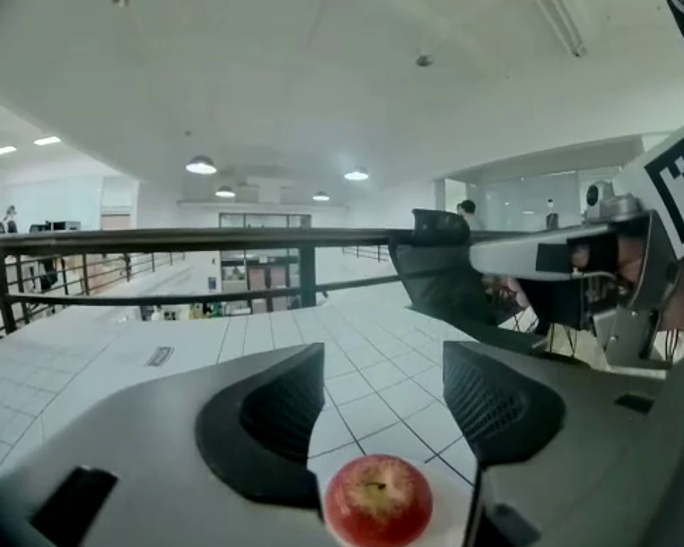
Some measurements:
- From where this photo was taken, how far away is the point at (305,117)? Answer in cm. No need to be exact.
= 360
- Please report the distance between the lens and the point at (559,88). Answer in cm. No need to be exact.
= 118
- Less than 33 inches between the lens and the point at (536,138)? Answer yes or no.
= no
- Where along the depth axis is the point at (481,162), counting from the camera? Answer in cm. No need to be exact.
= 258
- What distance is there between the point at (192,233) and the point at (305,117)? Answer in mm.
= 4175
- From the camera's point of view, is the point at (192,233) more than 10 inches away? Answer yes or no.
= yes
